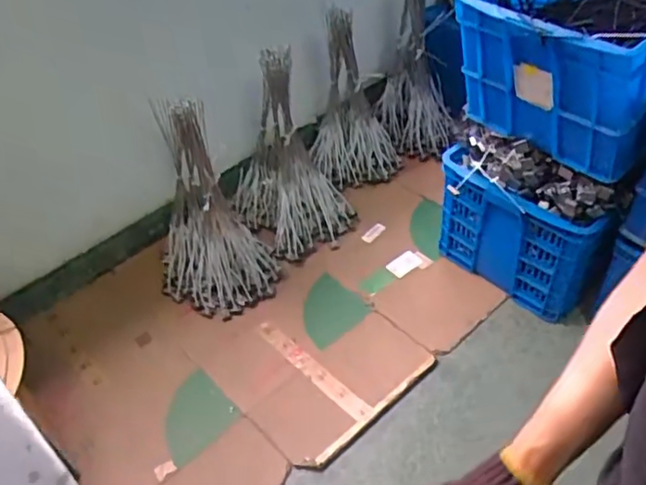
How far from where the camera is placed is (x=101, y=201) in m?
1.84

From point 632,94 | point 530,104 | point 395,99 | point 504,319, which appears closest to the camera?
point 632,94

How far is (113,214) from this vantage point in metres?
1.90

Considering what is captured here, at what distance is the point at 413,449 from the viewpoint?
1.40 meters

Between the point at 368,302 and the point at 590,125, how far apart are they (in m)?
0.75

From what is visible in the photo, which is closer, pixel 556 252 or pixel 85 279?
pixel 556 252

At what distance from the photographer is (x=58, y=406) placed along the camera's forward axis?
146.6 centimetres

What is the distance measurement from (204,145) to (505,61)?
2.505 feet

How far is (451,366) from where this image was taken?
1537 millimetres

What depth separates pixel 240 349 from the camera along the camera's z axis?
1622 mm

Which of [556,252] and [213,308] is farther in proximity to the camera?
[213,308]

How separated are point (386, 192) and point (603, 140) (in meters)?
0.89

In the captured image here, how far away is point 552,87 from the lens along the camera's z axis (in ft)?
3.84

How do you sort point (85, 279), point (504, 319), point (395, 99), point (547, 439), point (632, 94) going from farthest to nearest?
point (395, 99)
point (85, 279)
point (504, 319)
point (632, 94)
point (547, 439)

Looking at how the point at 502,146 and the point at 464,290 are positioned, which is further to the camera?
the point at 464,290

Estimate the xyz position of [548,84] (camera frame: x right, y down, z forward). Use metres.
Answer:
(0.442, -0.309, 1.183)

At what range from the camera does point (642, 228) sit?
1260mm

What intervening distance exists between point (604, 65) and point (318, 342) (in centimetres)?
92.9

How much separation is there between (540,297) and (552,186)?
0.34 m

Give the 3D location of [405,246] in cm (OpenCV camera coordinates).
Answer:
(25.9, 1.3, 188.8)

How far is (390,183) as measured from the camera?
2.03 metres

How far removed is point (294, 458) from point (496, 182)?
2.653 ft

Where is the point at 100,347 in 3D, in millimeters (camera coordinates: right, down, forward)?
(-616, 291, 1670)
